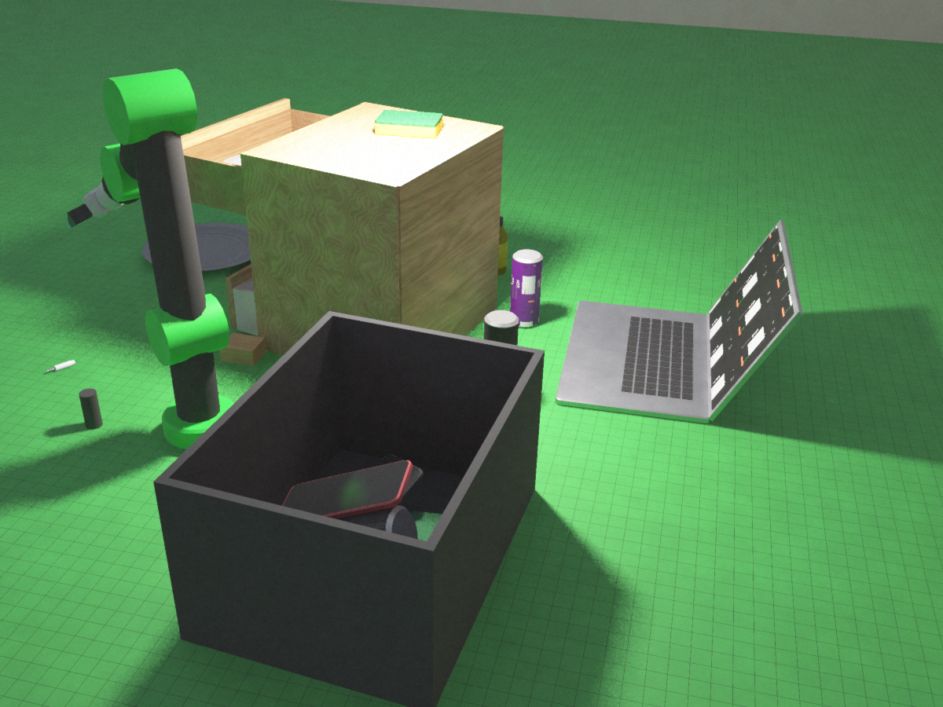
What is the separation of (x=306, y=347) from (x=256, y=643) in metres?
0.37

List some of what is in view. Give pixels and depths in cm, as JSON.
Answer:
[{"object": "block", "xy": [244, 349], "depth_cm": 158.7}, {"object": "sponge", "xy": [409, 124], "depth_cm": 156.0}]

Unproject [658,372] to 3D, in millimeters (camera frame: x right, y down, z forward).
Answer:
(307, 32, 1587)

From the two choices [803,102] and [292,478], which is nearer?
[292,478]

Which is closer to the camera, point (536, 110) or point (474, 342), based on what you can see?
point (474, 342)

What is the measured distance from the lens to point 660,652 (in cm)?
107.9

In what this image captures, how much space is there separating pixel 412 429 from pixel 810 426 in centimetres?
61.7

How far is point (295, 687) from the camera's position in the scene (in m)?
1.02

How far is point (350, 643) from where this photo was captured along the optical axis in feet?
3.24

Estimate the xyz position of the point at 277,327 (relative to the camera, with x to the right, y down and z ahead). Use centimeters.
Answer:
(-32.2, -4.4, 160.6)

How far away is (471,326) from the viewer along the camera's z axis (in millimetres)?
1717

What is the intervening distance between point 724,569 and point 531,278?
0.66 m

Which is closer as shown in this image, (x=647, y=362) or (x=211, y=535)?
(x=211, y=535)

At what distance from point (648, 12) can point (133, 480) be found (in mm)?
3520

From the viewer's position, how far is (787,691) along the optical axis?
3.395 feet

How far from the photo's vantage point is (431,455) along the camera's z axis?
1346 mm

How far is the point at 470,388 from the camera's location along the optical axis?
4.171 feet

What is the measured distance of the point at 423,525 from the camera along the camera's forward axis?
1202 mm
